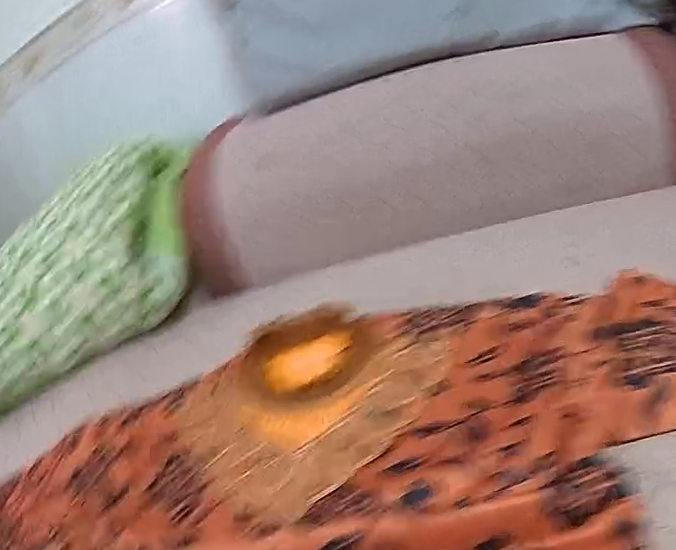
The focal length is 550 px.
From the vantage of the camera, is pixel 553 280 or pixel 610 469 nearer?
pixel 610 469

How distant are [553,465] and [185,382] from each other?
412 millimetres

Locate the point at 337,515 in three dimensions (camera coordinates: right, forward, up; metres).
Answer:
(-0.003, 0.325, -0.150)

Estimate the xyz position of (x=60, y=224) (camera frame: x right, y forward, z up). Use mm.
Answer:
(-423, 769, 97)

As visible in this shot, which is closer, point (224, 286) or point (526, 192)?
point (526, 192)

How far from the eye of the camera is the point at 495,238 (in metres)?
0.636

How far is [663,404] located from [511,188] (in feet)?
1.384

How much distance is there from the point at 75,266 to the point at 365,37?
0.522m

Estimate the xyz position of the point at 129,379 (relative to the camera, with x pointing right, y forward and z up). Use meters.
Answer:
(-0.266, 0.653, -0.118)

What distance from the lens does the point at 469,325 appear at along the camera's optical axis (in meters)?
0.462

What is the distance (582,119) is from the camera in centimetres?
65.0

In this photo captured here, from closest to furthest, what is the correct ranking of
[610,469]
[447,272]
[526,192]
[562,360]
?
[610,469], [562,360], [447,272], [526,192]

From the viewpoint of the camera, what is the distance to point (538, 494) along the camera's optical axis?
281 millimetres

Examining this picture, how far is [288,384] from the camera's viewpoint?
48.5cm

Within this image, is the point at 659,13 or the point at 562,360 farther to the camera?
the point at 659,13

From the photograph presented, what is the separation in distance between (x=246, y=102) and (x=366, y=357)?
687 millimetres

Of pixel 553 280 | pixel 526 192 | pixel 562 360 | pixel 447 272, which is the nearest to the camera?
pixel 562 360

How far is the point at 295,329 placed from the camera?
21.14 inches

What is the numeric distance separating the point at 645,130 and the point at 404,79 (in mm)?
333

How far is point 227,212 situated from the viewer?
786 mm

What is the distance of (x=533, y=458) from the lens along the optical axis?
311 millimetres

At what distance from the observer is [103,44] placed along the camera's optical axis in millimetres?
995

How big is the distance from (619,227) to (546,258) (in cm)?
10.0
